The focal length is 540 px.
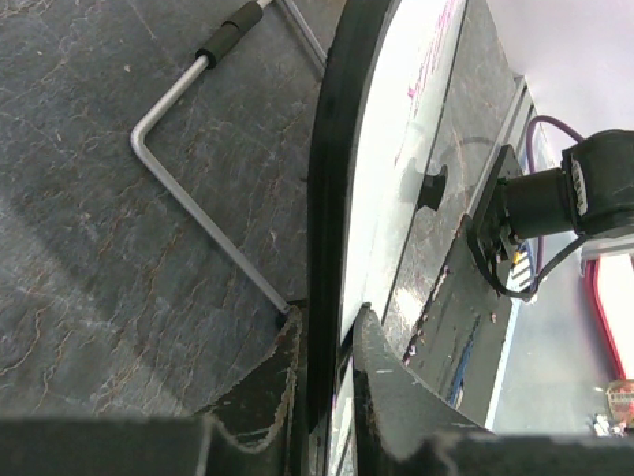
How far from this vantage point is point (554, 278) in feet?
2.21

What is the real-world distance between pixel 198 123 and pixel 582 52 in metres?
0.64

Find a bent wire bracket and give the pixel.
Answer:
(172, 182)

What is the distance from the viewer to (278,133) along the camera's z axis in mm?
279

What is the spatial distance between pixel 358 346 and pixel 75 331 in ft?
0.34

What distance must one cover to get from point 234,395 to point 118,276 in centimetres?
11.5

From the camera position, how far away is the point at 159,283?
0.20 meters

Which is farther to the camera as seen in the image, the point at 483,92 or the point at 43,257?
the point at 483,92

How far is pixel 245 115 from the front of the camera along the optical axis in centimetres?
26.2

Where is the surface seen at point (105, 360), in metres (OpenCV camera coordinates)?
(-0.071, 0.041, 0.181)

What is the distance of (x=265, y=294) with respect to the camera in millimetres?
249

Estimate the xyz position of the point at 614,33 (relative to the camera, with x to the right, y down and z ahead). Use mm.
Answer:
(377, -260, 667)

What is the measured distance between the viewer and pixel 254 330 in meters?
0.24

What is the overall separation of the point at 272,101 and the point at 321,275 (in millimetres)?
207

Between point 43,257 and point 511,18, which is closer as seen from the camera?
point 43,257

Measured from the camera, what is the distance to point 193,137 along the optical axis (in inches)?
9.16

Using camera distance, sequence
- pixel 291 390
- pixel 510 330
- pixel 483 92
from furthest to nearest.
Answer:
pixel 483 92
pixel 510 330
pixel 291 390

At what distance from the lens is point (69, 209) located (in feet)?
0.60
